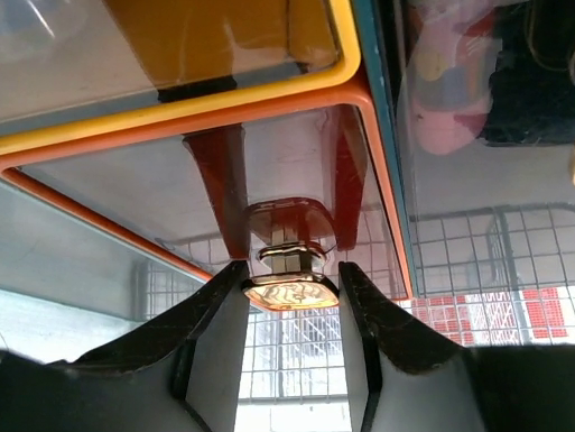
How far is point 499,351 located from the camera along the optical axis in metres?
0.032

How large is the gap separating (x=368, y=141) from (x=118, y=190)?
0.061 metres

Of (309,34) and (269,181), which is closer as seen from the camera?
(309,34)

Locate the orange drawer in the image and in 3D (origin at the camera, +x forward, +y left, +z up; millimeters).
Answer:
[205, 119], at (79, 15, 17)

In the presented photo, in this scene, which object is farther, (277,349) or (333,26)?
(277,349)

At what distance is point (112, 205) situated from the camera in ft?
0.378

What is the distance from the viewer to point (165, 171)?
0.330 feet

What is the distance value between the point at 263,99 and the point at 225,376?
70 millimetres

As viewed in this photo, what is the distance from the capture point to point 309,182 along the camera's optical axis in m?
0.105

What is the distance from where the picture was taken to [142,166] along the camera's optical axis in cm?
9.8

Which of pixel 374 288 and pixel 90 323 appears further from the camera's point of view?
pixel 90 323

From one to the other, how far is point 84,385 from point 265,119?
53 millimetres

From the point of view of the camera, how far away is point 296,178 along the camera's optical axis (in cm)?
10.4

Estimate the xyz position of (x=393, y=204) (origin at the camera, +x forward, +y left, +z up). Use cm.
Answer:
(11.9, -2.9, 0.3)

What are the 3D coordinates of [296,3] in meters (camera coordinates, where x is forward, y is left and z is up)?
(0.061, -0.001, 0.030)

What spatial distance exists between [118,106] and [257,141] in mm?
26

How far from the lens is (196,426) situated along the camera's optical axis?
0.276 ft

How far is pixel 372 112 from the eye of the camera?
0.266 feet
